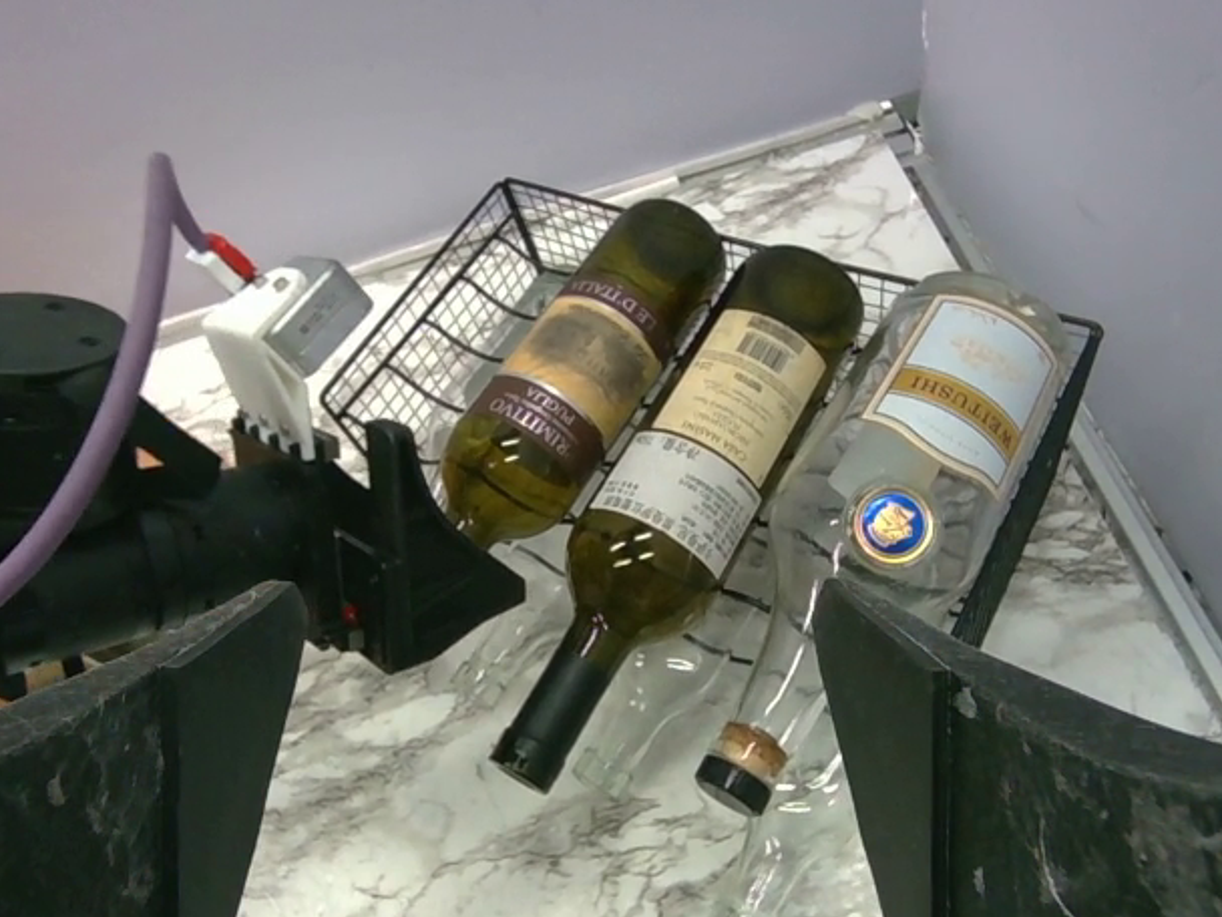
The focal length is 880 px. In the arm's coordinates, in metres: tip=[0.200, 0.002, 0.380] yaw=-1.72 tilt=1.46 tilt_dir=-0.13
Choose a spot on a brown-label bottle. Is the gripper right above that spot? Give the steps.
Brown-label bottle: at (589, 362)
Going straight down, the gripper lands at: (748, 902)
Error right in the image ~ -0.041 m
Error up in the image ~ 0.231 m
Image right, in the arm's axes = (cos(yaw), sin(yaw)) = (cos(-1.72), sin(-1.72)) = (-0.149, -0.989)
Image up, in the arm's axes = (-sin(yaw), cos(yaw)) = (0.989, -0.149)
Move = error right * image right + error up * image up = -0.041 * (-0.149, -0.989) + 0.231 * (0.989, -0.149) = (0.235, 0.006) m
Goal = tip + move = (0.200, 0.002) + (0.235, 0.006) = (0.435, 0.008) m
Distance to move = sqrt(0.235**2 + 0.006**2) = 0.235 m
Lined up (within 0.02 m)? 0.235 >= 0.02, so no
